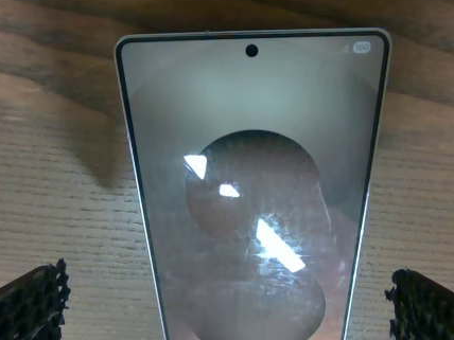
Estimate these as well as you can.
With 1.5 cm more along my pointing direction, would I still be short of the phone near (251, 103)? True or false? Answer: True
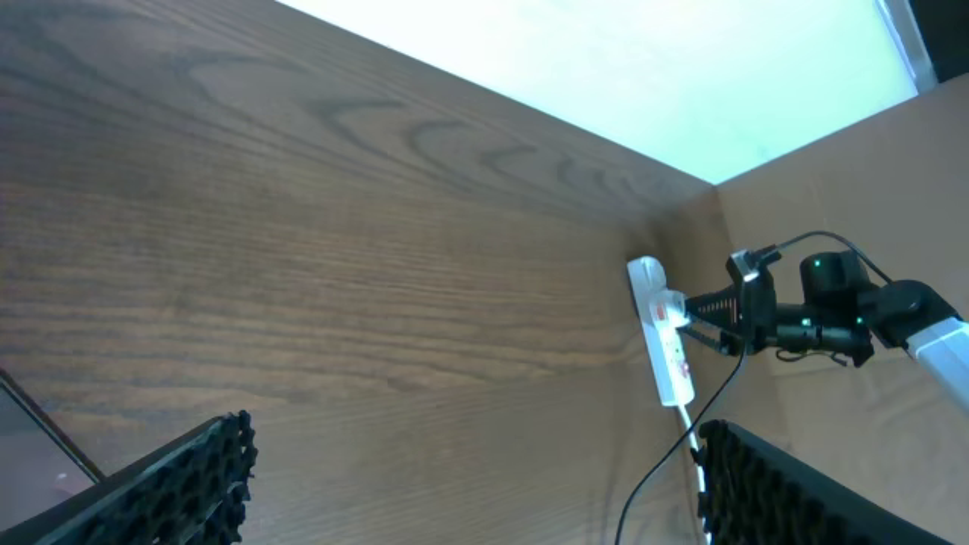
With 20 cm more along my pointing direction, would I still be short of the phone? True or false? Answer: False
